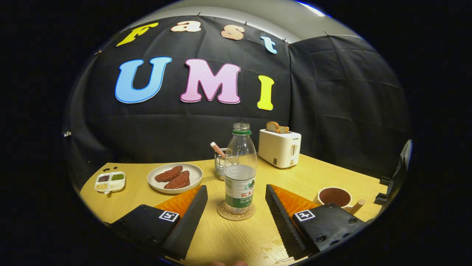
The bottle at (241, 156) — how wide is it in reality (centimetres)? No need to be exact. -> Roughly 6 centimetres.
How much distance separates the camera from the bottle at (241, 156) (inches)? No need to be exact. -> Around 8 inches.
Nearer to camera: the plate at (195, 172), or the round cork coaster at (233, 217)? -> Going with the round cork coaster.
